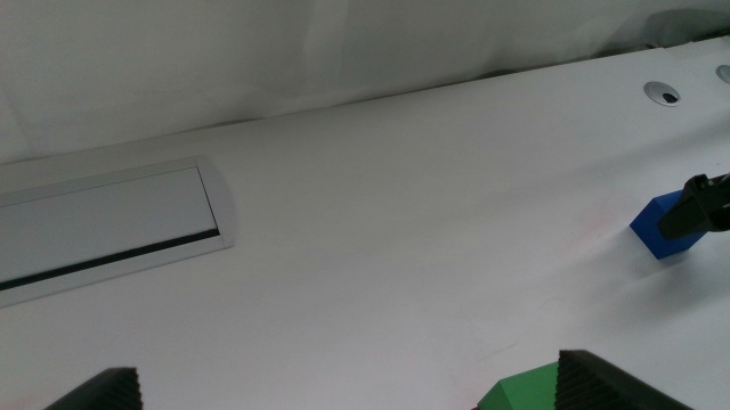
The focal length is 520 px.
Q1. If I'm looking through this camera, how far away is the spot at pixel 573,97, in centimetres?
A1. Depth: 62.6cm.

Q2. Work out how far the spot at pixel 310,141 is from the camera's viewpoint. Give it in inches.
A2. It's roughly 22.2in from the lens.

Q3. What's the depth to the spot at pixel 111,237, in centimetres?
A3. 47.7cm from the camera.

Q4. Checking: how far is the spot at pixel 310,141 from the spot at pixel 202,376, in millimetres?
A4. It comes to 264mm.

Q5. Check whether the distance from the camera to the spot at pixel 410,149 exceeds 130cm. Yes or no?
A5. no

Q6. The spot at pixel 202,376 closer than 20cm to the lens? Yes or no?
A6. no

